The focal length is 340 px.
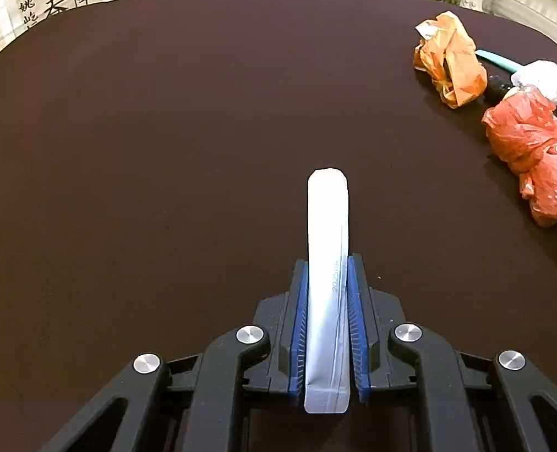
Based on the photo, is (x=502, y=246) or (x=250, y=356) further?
(x=502, y=246)

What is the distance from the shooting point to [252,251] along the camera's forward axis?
0.448 ft

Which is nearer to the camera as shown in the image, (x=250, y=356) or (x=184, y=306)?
(x=250, y=356)

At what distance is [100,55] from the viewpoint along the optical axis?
0.244 metres

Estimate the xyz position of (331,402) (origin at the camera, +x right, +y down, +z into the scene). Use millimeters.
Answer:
(15, 58, 98)

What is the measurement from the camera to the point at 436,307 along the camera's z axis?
0.391ft

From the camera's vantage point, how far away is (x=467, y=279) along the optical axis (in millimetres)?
124

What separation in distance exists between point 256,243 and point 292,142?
63 mm

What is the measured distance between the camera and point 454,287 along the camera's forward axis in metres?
0.123

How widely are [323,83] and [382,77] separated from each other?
44 mm

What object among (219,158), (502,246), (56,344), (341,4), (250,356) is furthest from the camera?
(341,4)

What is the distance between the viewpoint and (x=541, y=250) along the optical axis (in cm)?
12.9

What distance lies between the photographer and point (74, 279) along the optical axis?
5.04 inches

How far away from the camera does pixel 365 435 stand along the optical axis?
0.312ft

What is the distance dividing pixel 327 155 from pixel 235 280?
0.079 m

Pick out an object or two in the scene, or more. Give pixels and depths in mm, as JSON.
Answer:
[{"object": "flat white pouch", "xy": [327, 235], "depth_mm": 120}, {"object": "dark round table", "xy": [131, 147], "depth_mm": 173}]

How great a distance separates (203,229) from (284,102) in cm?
9.7

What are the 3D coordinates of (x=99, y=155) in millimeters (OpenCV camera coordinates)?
(-103, -37, 170)
